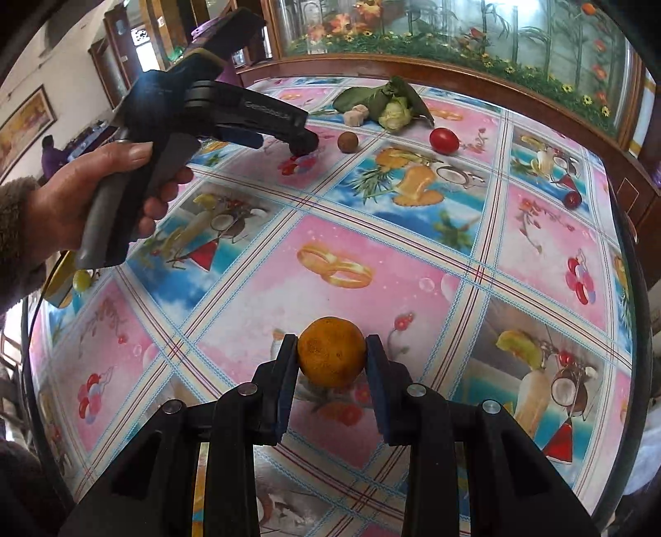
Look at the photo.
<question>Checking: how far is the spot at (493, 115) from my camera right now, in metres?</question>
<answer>0.258 metres</answer>
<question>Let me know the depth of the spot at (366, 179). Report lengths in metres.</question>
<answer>0.214 metres</answer>
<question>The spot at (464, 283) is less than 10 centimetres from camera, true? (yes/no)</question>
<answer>no</answer>
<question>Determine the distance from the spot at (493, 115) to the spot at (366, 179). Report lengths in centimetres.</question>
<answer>26.1 centimetres</answer>
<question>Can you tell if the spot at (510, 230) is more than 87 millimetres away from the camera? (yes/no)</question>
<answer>yes</answer>
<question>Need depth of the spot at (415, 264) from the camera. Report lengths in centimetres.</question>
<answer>15.8 centimetres</answer>
